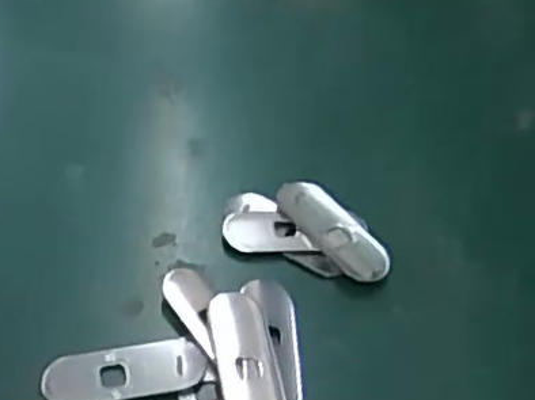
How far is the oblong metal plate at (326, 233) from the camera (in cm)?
30.4
